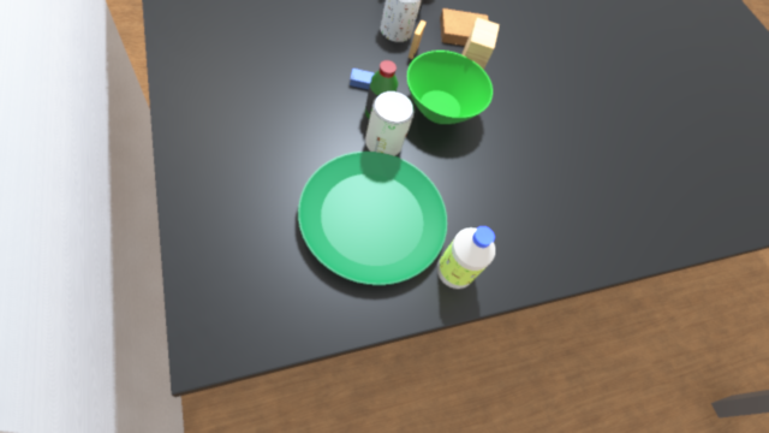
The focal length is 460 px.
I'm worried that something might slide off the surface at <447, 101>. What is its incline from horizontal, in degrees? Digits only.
1

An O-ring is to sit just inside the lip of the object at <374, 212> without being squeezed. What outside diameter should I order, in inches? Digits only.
10.2

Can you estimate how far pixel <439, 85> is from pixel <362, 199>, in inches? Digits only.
13.1

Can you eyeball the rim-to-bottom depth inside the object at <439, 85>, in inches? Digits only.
2.8

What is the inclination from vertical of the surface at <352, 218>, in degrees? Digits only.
90

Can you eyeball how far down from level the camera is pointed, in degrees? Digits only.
60

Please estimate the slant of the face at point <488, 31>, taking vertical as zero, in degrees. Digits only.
90

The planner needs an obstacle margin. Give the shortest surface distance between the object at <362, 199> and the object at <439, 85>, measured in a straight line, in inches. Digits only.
4.1

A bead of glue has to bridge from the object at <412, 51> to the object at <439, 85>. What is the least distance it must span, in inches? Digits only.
2.3

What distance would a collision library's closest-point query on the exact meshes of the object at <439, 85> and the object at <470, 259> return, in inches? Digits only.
9.7

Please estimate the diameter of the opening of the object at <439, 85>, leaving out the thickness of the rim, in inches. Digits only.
6.7

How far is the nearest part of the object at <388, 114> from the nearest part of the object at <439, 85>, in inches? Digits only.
1.5

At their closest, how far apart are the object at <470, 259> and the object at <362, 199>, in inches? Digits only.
0.3

